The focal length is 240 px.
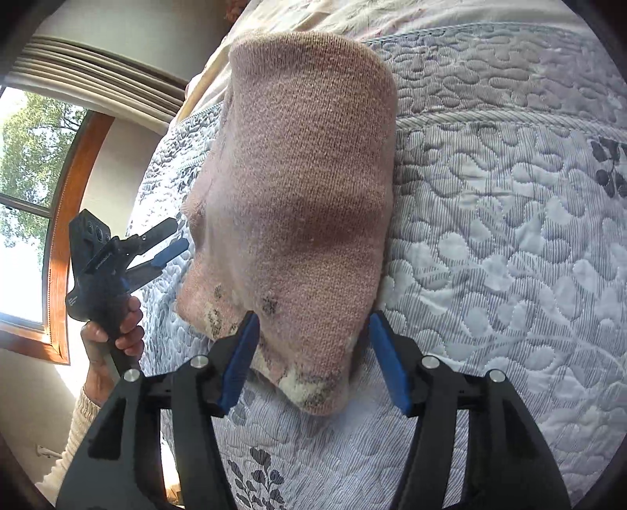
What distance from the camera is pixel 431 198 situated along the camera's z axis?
0.147m

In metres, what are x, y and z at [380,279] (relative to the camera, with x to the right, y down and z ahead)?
(0.045, 0.015, 0.160)

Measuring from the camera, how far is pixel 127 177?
0.966 meters

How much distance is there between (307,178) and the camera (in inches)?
4.83

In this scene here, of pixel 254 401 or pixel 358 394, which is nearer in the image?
pixel 358 394

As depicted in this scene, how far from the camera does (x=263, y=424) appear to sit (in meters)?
0.174

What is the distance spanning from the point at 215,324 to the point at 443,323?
7.14 inches

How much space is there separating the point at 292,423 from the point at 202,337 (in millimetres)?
166

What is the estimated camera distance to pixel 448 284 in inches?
5.06

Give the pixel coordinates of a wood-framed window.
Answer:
(44, 220)

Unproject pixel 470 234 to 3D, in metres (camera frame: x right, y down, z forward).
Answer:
(0.096, -0.014, 0.125)

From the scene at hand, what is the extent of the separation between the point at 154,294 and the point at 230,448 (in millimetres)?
294

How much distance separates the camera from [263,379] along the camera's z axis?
0.189 m

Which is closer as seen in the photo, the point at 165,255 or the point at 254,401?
the point at 254,401

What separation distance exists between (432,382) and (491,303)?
0.081 metres

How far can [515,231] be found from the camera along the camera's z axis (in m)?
0.106

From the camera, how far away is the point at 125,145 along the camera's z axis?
0.891 metres

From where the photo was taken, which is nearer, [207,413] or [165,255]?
[207,413]
